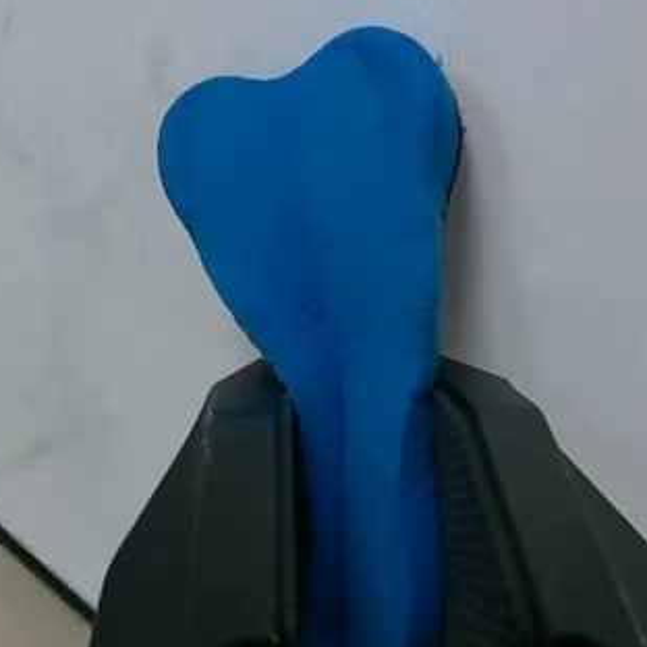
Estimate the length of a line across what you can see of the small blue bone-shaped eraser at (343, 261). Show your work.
Actual span ≈ 6.2 cm
Opposite edges: (289, 72), (441, 603)
Apparent span = √((441 − 289)² + (603 − 72)²) = 552 px
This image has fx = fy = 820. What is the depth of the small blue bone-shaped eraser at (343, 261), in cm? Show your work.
Distance from the camera = focal length × actual span / apparent span = 820 × 6.2 / 552 = 9.2 cm
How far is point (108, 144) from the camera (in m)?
0.125
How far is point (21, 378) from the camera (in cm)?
14.1
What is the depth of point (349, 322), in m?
0.086
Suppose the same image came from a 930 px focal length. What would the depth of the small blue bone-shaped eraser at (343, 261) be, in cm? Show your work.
Distance from the camera = focal length × actual span / apparent span = 930 × 6.2 / 552 = 10.4 cm
